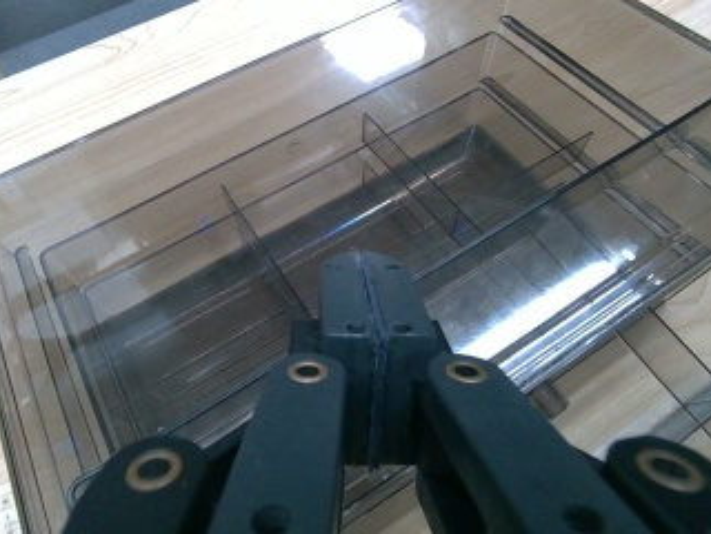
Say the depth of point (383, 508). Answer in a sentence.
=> The z-distance from the camera to point (383, 508) is 0.189 metres.
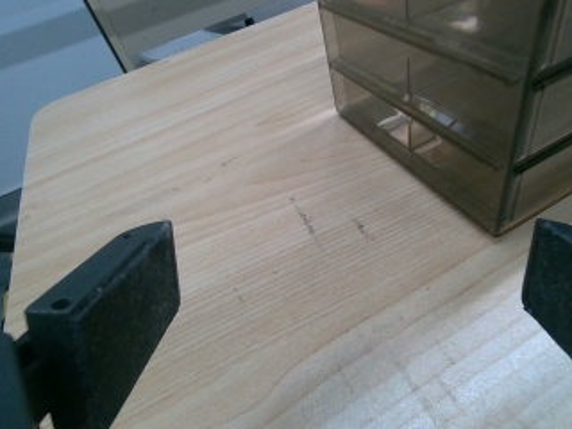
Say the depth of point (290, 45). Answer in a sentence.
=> The z-distance from the camera to point (290, 45) is 0.341 metres.
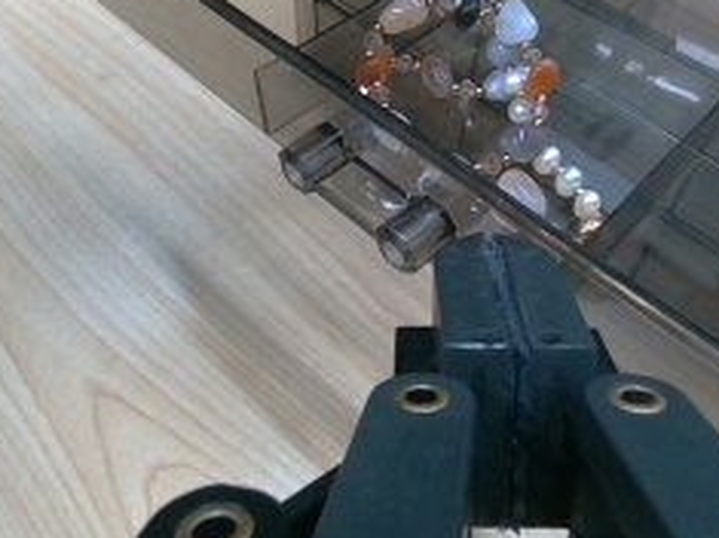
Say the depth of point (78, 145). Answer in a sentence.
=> The z-distance from the camera to point (78, 145) is 0.242 metres.
